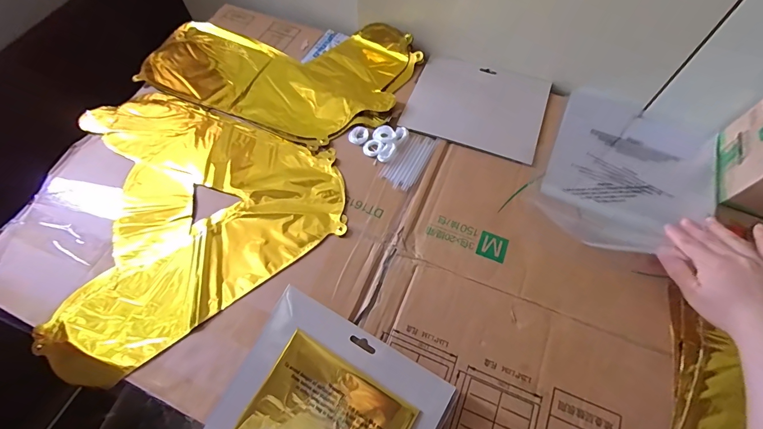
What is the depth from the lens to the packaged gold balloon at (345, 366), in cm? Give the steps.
Edge pixels: (225, 391), (455, 391)
Actual size across the line of sight ≈ 22.6 cm
Apparent size = 455 - 225 = 230 px
Focal length ≈ 360 px
Depth = focal length × actual size / apparent size = 360 × 22.6 / 230 = 35.4 cm
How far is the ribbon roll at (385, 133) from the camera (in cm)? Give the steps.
Edge pixels: (372, 134), (396, 134)
Actual size across the line of sight ≈ 3.3 cm
Apparent size = 396 - 372 = 24 px
Depth = focal length × actual size / apparent size = 360 × 3.3 / 24 = 49.5 cm
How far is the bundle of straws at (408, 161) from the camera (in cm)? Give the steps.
Edge pixels: (423, 135), (394, 187)
Actual size across the line of sight ≈ 8.0 cm
Apparent size = √((423 - 394)² + (187 - 135)²) = 60 px
Depth = focal length × actual size / apparent size = 360 × 8.0 / 60 = 48.0 cm
